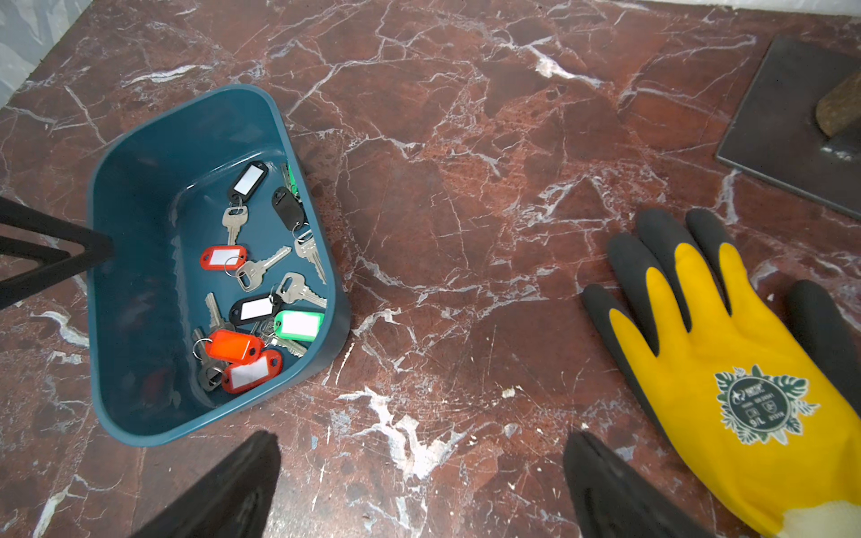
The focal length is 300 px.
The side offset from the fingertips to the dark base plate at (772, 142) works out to 286 mm right.
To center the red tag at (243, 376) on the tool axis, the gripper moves 142 mm left and 90 mm down.
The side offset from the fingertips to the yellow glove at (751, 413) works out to 190 mm right.
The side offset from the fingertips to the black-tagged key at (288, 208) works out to 127 mm left.
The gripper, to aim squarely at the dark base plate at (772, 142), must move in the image up.
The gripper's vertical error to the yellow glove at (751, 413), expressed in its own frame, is 58 mm down.
